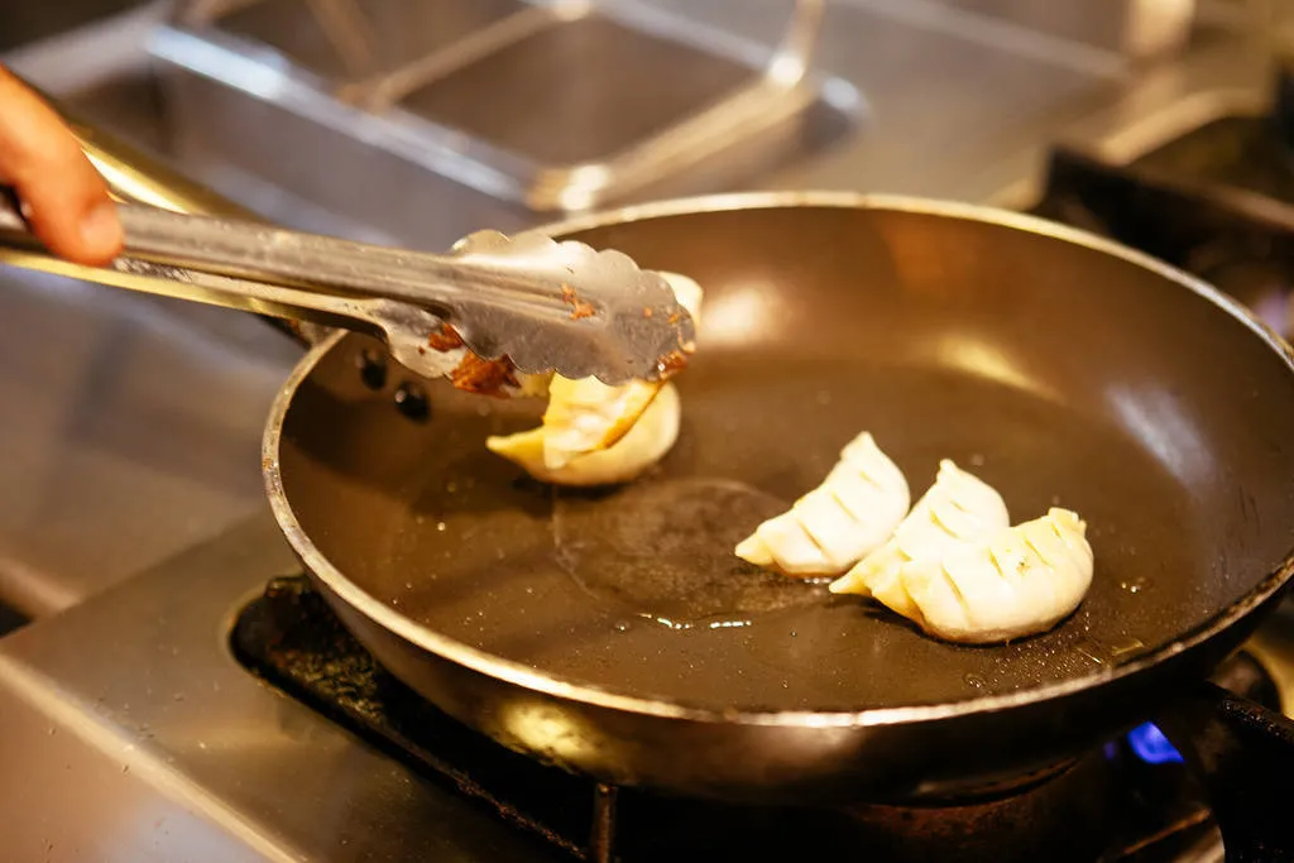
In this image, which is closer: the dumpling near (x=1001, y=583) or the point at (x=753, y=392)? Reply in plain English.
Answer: Between the dumpling near (x=1001, y=583) and the point at (x=753, y=392), the one that comes first in depth is the dumpling near (x=1001, y=583).
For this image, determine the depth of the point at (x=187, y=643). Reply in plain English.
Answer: The z-distance from the camera to the point at (x=187, y=643) is 72 cm.
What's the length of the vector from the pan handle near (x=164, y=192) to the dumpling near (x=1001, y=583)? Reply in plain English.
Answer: As the crow flies, the pan handle near (x=164, y=192) to the dumpling near (x=1001, y=583) is 31 cm.
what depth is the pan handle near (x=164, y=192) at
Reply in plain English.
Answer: The camera's distance to the pan handle near (x=164, y=192) comes out to 71 cm.
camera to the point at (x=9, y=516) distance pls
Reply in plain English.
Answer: Looking through the camera, the point at (x=9, y=516) is about 82 cm away.
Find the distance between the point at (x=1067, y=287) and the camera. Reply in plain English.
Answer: Relative to the camera, the point at (x=1067, y=287) sits at a depth of 80 cm.
